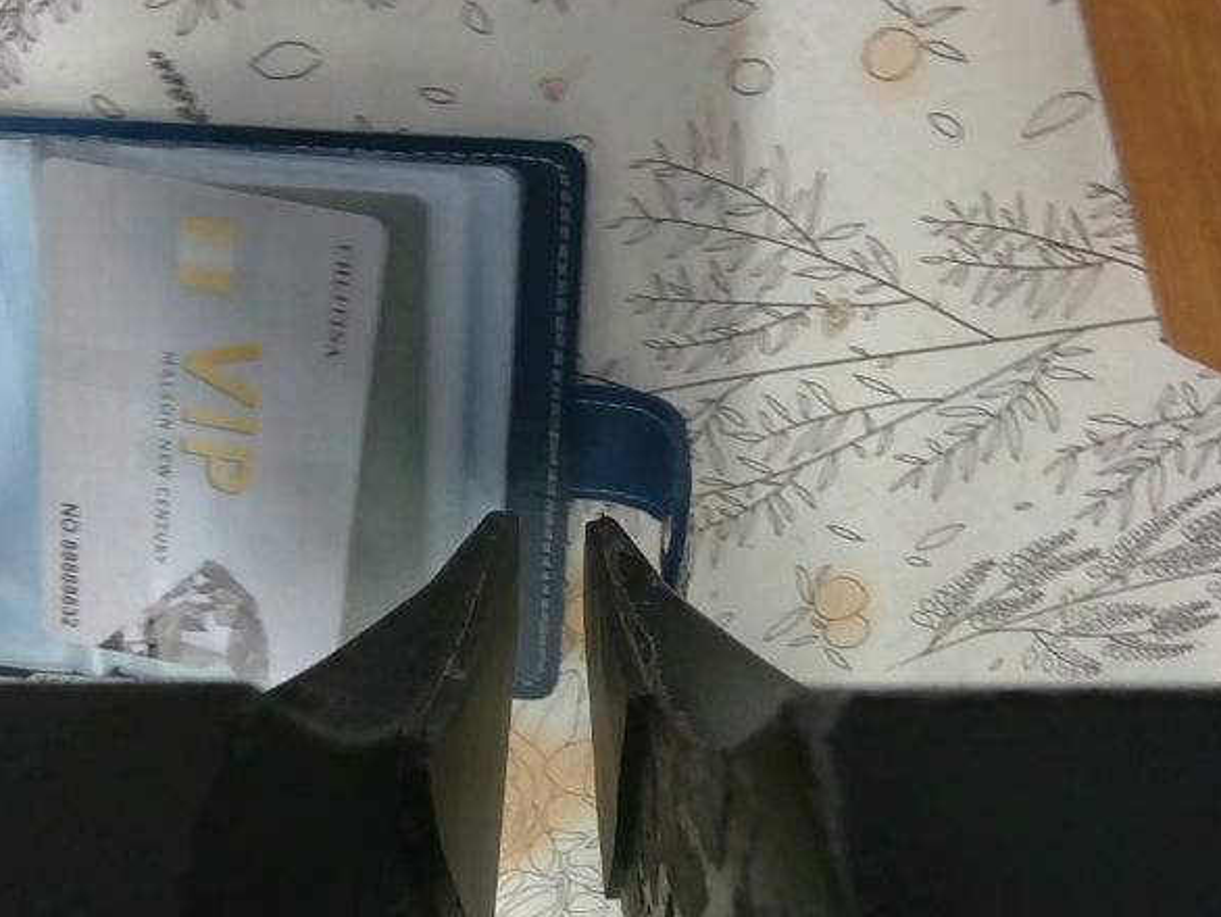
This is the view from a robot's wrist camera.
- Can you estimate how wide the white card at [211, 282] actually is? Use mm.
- 53 millimetres
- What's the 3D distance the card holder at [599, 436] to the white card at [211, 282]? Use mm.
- 69 millimetres
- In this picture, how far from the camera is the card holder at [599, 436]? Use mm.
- 161 millimetres
